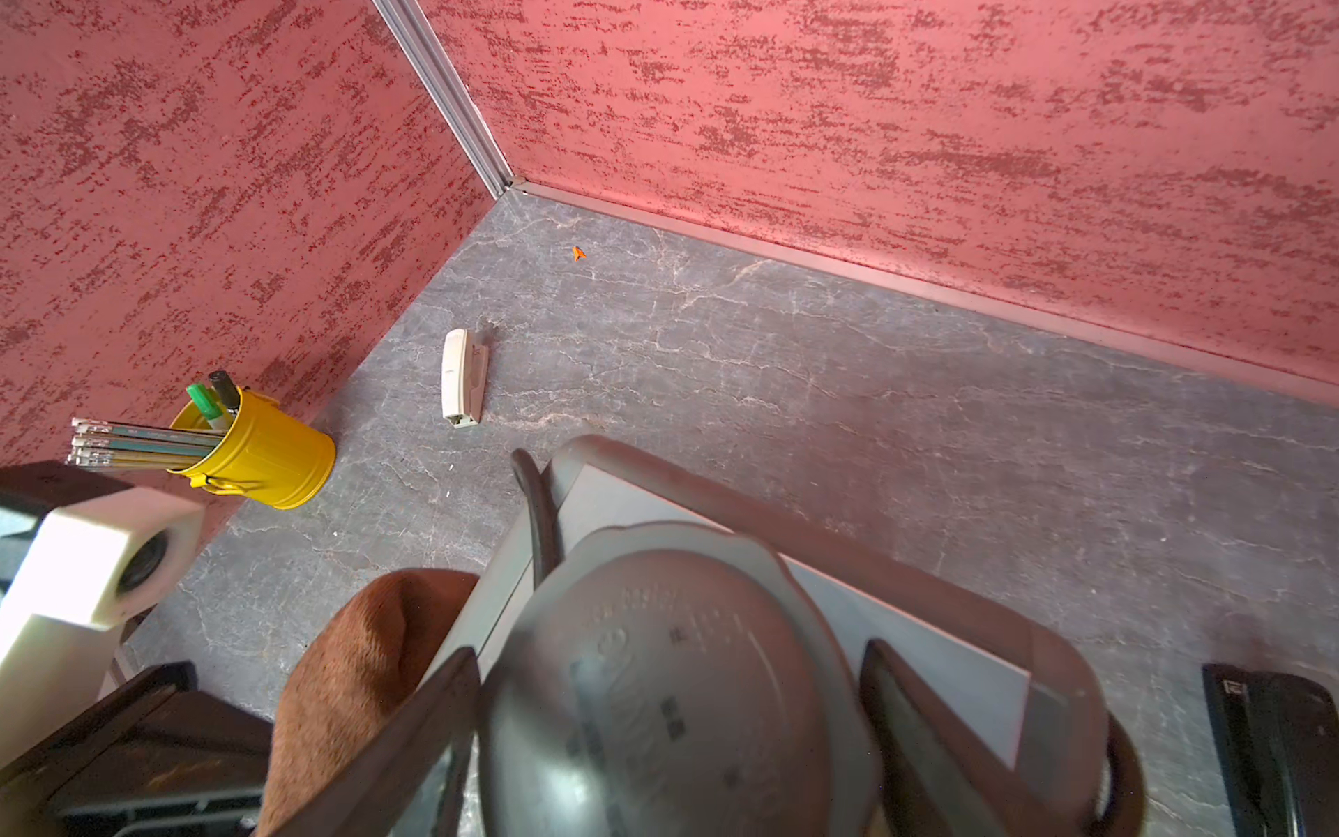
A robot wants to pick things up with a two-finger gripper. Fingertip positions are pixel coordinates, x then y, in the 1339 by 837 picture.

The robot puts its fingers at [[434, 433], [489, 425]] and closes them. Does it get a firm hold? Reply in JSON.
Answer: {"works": false, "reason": "off_balance"}

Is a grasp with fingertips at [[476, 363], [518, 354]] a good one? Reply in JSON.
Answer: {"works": false, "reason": "finger_hits_object"}

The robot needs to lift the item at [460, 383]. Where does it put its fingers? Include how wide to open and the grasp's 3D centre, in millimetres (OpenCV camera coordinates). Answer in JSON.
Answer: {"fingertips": [[437, 419], [494, 398]], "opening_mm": 73, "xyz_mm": [-223, -1, 538]}

